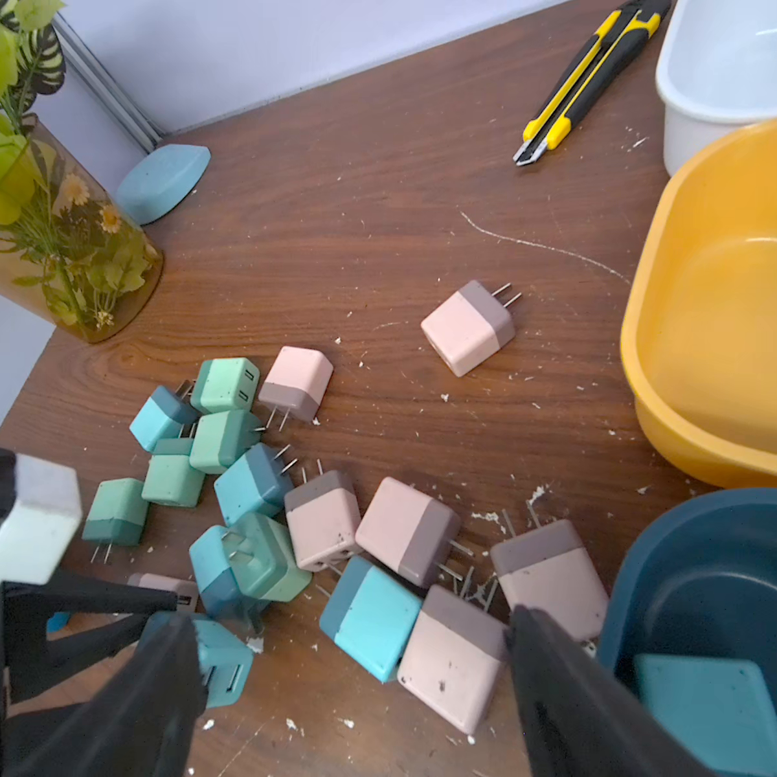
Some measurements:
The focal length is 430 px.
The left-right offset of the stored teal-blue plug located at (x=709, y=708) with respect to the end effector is 13.5 centimetres right.
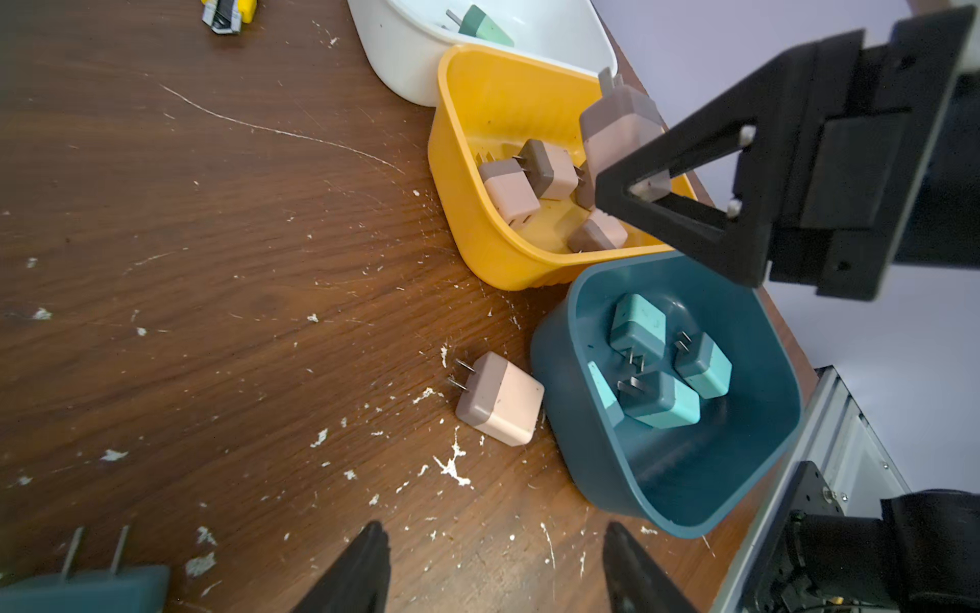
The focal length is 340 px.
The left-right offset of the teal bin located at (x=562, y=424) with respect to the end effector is 4.7 centimetres right.
